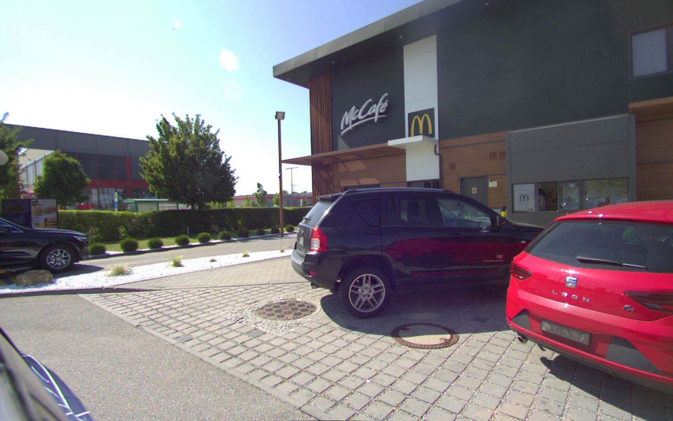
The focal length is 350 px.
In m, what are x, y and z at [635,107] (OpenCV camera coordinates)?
(8.98, -2.92, 10.32)

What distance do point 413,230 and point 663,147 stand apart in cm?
1138

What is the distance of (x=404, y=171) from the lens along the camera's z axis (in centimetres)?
1666

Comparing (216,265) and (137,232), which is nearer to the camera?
(216,265)

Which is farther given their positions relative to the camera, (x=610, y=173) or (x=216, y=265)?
(x=610, y=173)

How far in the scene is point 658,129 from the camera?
10928mm

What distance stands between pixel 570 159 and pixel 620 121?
5.39 ft

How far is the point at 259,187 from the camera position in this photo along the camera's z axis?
60.1 metres

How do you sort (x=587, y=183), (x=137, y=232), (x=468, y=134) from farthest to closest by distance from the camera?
(x=137, y=232)
(x=468, y=134)
(x=587, y=183)

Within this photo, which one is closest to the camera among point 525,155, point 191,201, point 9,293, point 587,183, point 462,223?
point 462,223

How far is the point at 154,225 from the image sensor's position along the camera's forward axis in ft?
60.2

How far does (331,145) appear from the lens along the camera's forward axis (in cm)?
1956

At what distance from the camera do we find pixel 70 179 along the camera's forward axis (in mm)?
38597

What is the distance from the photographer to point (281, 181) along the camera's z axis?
1714cm

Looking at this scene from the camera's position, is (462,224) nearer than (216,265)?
Yes

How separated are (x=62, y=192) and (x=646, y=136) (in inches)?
1954

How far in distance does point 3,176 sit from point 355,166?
1511cm

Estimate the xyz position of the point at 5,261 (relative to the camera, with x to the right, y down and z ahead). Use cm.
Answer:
(-755, 118, 810)

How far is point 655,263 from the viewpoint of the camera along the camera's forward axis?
240 centimetres

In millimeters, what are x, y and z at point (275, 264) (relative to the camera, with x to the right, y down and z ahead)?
(-1376, 1309, 8615)

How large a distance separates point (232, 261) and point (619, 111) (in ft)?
43.0

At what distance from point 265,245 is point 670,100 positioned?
44.2 feet

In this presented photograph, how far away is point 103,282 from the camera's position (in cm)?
671
